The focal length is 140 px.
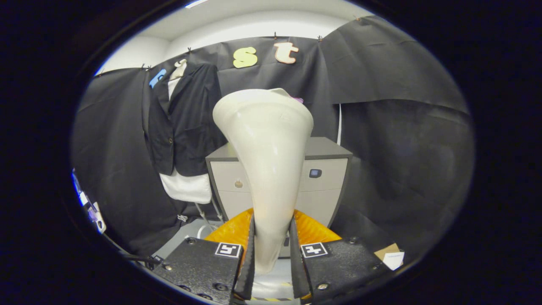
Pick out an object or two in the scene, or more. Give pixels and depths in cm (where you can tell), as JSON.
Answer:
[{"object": "black jacket", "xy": [186, 123], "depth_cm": 50.1}, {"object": "white shirt", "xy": [186, 186], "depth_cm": 57.6}, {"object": "cream-white garment steamer", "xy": [267, 152]}, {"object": "white label", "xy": [391, 256]}, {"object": "grey drawer cabinet", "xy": [326, 169], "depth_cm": 44.8}]

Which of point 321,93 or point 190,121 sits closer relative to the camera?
point 190,121

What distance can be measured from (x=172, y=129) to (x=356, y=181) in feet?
3.758

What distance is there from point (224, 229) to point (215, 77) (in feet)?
2.311

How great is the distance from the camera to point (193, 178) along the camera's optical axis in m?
0.571

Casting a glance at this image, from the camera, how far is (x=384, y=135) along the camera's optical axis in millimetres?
521

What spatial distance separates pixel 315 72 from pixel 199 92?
877 millimetres

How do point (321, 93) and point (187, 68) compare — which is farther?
point (321, 93)

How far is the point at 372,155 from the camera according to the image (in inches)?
24.91

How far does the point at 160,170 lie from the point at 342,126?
1.247 metres

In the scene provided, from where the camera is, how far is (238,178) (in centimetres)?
47.7

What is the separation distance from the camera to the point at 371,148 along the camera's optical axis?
636 mm

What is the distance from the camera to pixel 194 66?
0.449 m

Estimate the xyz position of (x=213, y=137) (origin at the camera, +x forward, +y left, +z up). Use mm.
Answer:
(583, 286, 89)

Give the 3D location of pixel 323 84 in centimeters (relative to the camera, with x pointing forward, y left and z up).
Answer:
(86.5, -37.4, 61.6)

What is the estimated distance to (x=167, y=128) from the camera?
0.492 metres

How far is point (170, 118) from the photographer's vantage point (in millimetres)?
482

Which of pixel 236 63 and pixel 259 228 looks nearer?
pixel 259 228
